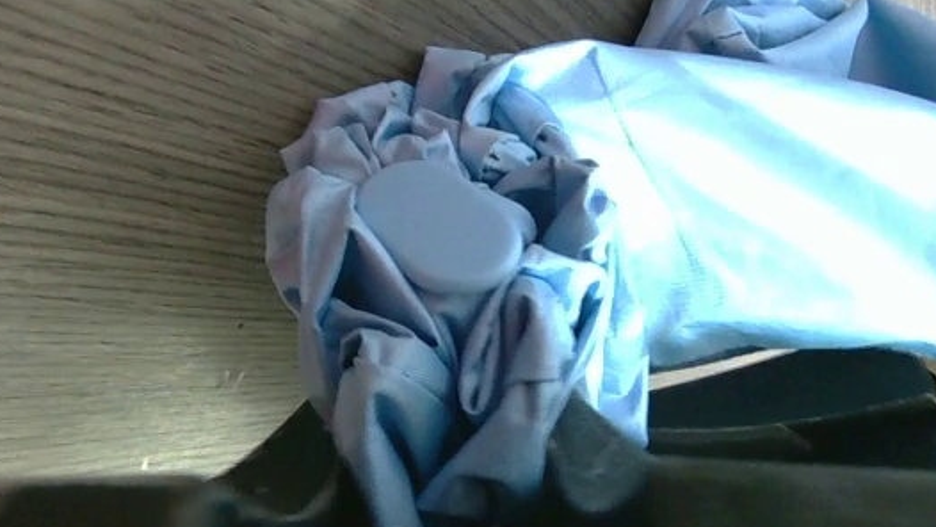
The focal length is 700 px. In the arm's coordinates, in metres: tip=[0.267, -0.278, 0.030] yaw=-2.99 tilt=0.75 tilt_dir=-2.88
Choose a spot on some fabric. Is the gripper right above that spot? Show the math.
Fabric: at (746, 198)
Going straight down, the gripper lands at: (399, 308)
Gap right in the picture ≈ 0.055 m
Gap up in the picture ≈ 0.030 m
Picture right, in the arm's axes = (cos(yaw), sin(yaw)) = (cos(-2.99), sin(-2.99)) = (-0.989, -0.151)
Picture up, in the arm's axes = (-sin(yaw), cos(yaw)) = (0.151, -0.989)
Move = gap right * picture right + gap up * picture up = 0.055 * (-0.989, -0.151) + 0.030 * (0.151, -0.989) = (-0.050, -0.038) m
New position = tip + move = (0.267, -0.278) + (-0.050, -0.038) = (0.217, -0.316) m
Length of the move = sqrt((-0.050)^2 + (-0.038)^2) = 0.063 m
Lined up (within 0.02 m)? 0.063 >= 0.02, so no
